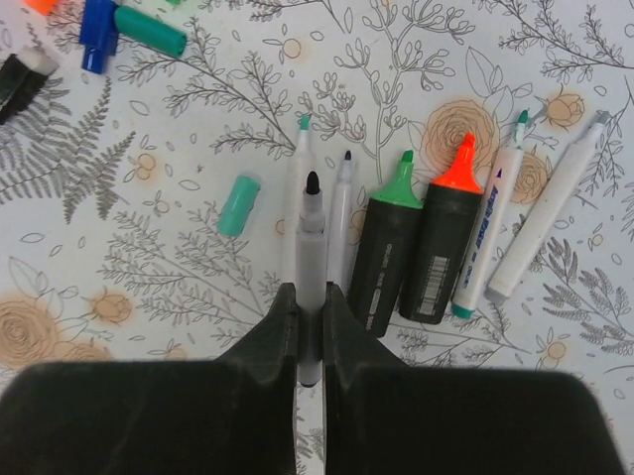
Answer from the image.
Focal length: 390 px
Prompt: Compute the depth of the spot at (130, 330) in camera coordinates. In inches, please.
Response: 9 inches

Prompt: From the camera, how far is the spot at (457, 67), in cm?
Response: 20 centimeters

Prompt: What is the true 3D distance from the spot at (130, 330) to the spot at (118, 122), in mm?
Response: 113 millimeters

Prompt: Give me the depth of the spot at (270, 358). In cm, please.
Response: 8 centimeters

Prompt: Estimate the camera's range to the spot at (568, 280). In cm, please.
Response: 22 centimeters

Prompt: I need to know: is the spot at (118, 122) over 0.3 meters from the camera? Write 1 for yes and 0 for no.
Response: 0

